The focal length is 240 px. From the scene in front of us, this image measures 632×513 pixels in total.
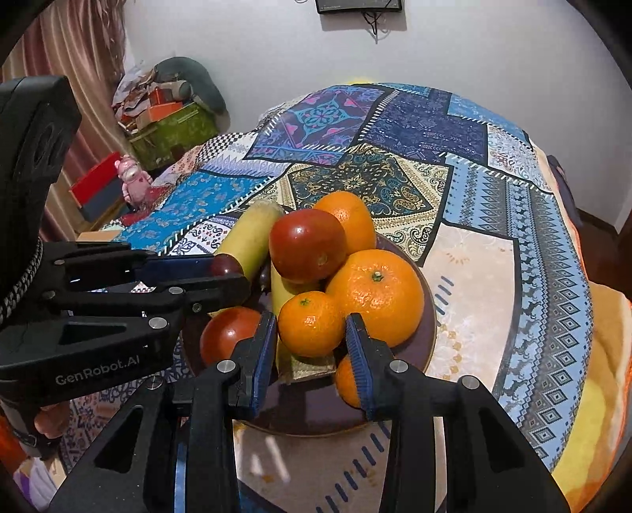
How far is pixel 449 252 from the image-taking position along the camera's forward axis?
203mm

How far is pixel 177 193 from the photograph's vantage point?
43.9 cm

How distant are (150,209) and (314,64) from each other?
105.9cm

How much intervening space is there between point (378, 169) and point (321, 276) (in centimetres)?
20.2

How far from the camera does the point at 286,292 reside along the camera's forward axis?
0.160m

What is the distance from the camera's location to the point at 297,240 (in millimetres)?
135

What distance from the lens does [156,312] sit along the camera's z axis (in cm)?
8.0

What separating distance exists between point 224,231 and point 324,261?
0.149 meters

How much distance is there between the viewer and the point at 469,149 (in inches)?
11.33

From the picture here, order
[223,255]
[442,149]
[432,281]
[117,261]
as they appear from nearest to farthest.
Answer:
[117,261] → [223,255] → [432,281] → [442,149]

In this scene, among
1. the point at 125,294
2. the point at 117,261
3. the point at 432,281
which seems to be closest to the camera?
the point at 125,294

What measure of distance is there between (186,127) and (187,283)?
4.980ft

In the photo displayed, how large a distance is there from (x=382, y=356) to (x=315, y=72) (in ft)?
4.546

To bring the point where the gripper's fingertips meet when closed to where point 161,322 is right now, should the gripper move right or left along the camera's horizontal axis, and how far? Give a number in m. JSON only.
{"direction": "left", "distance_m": 0.053}

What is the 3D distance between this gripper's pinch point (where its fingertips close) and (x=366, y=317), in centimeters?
3.2

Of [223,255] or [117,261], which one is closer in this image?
[117,261]

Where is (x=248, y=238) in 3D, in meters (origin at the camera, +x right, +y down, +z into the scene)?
(-0.047, -0.018, 0.186)

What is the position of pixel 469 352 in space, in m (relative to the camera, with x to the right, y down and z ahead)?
(0.116, 0.065, 0.139)

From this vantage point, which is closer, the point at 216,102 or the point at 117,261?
the point at 117,261

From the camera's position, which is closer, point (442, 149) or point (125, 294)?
point (125, 294)

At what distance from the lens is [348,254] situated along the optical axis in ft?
0.552

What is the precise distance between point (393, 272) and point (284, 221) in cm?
7.1

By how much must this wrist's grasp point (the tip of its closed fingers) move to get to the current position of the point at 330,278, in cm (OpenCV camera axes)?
(1.3, -2.6, 2.4)

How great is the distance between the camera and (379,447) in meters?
0.112

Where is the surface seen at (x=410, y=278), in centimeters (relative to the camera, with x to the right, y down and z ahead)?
(6.2, 1.1, 14.1)

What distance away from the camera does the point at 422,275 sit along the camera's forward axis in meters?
0.185

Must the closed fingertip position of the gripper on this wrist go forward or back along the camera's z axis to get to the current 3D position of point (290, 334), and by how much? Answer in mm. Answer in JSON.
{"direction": "back", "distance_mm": 18}
